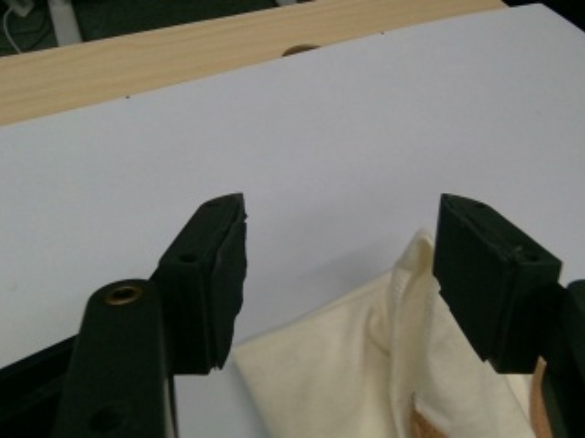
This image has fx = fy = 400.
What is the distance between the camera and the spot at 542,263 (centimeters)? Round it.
7
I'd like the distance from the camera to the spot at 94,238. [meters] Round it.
0.21
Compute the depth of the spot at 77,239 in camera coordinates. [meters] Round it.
0.21
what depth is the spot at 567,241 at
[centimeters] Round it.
22
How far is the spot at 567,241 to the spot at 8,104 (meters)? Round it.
0.37
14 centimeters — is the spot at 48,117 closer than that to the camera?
No.
